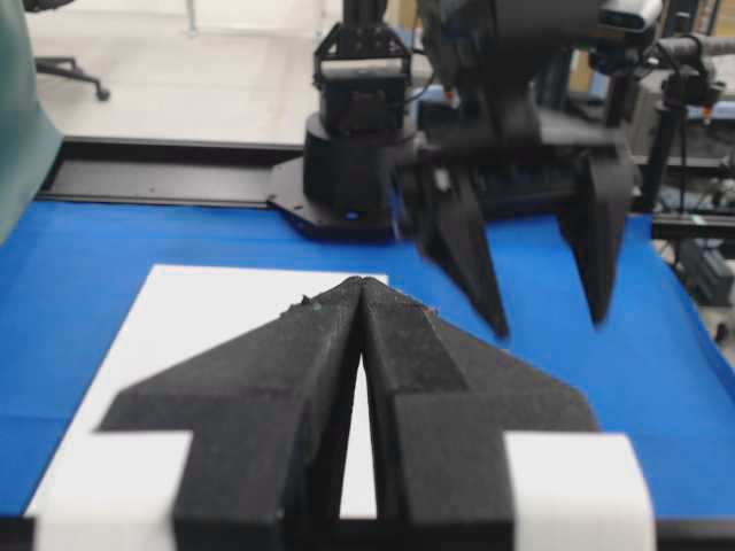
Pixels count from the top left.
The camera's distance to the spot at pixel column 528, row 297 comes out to 147 millimetres.
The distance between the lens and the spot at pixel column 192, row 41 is 4041 millimetres.
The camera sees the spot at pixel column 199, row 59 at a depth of 3763 millimetres.
